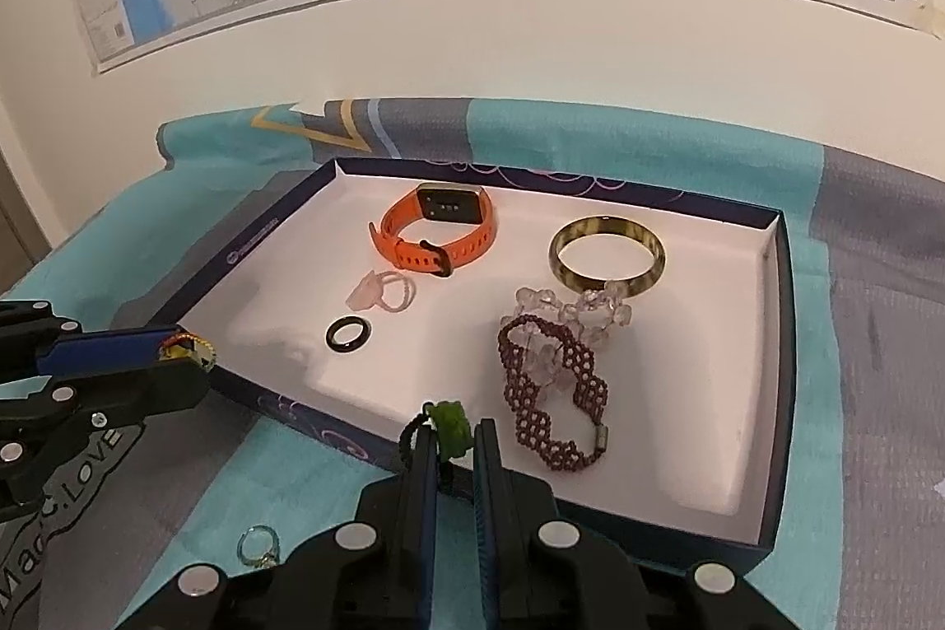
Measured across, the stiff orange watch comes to 6.9 centimeters.
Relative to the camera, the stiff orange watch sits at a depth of 30.3 centimeters.
